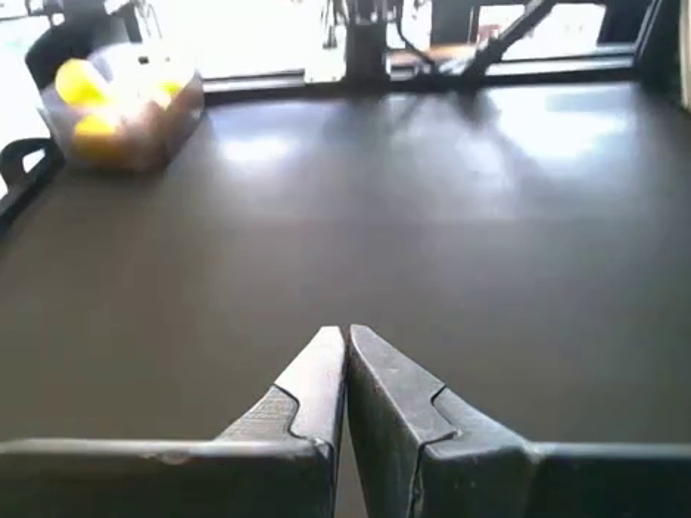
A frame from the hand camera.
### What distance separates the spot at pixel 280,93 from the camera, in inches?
Approx. 25.7 inches

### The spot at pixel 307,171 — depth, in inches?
Approx. 19.8 inches

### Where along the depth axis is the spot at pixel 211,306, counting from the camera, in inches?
Approx. 14.1 inches

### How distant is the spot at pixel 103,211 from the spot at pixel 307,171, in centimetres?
Approx. 21.2 centimetres

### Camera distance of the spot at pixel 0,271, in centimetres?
Approx. 39.7 centimetres

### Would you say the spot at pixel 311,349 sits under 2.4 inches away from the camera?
No

